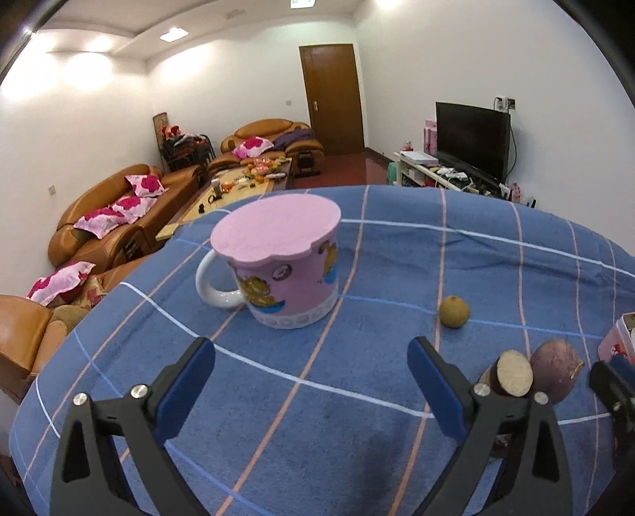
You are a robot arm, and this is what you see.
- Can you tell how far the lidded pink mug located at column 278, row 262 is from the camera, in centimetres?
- 15.1 cm.
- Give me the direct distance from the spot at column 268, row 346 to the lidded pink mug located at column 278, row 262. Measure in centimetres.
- 7.5 cm.
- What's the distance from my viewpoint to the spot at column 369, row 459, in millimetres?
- 106 mm.
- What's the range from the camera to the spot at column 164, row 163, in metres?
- 3.242 m.
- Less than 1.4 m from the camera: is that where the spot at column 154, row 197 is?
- No.
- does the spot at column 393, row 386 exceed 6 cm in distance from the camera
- Yes.
